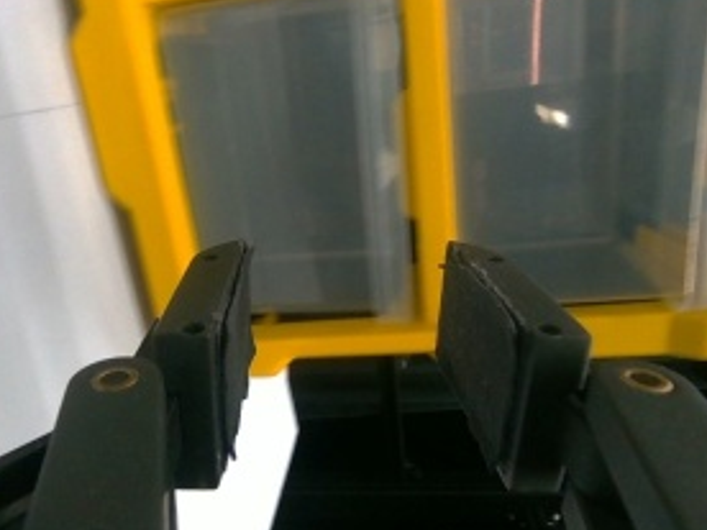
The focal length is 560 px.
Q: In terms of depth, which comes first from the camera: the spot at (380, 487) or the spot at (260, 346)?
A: spot at (260, 346)
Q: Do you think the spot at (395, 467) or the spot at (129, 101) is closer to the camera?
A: spot at (129, 101)
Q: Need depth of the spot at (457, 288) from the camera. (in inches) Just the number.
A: 4
